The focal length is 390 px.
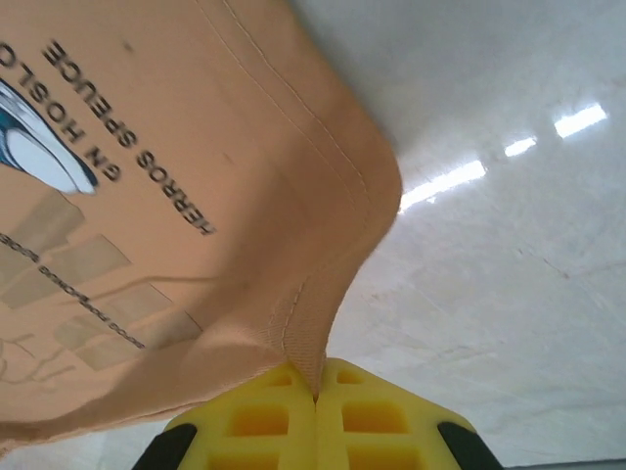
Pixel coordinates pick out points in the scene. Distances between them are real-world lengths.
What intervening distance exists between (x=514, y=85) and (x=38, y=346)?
0.27 m

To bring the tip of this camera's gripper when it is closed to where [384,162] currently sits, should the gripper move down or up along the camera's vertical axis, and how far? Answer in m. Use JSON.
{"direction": "up", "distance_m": 0.057}

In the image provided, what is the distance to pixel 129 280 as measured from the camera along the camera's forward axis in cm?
17.4

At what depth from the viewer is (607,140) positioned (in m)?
0.10

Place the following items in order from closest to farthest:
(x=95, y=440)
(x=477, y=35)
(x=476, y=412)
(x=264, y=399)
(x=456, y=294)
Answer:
(x=264, y=399), (x=477, y=35), (x=456, y=294), (x=476, y=412), (x=95, y=440)

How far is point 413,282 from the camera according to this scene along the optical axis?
0.14 metres

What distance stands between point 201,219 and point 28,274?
0.348 feet

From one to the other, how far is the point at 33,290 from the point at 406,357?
185 millimetres

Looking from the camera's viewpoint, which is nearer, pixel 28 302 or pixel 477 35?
pixel 477 35

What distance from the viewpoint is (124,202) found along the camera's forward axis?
146mm

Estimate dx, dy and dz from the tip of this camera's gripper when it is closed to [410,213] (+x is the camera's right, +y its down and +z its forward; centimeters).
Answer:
(3.2, -4.2, 3.2)

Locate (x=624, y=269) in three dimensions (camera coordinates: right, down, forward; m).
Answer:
(0.101, 0.011, 0.121)

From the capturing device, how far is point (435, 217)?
0.406ft

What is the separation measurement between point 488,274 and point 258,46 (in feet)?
0.34

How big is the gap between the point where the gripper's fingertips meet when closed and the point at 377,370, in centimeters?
9.3

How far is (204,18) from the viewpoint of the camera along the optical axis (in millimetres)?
101

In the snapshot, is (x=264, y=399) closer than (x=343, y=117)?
Yes

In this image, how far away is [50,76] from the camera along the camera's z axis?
120 millimetres

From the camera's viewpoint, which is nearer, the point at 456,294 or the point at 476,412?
the point at 456,294

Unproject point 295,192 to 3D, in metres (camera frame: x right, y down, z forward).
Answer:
(-0.004, -0.015, 0.129)

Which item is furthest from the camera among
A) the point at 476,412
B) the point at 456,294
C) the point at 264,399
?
the point at 476,412

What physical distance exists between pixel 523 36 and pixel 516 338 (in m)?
0.11

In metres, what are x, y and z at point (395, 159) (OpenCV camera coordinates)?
(0.026, -0.023, 0.114)

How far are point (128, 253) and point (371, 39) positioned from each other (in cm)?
12.7

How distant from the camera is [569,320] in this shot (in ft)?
0.45

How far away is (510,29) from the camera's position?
0.09m

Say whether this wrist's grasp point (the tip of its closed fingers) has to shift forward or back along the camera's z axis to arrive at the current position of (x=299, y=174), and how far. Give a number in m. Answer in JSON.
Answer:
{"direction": "forward", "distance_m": 0.032}
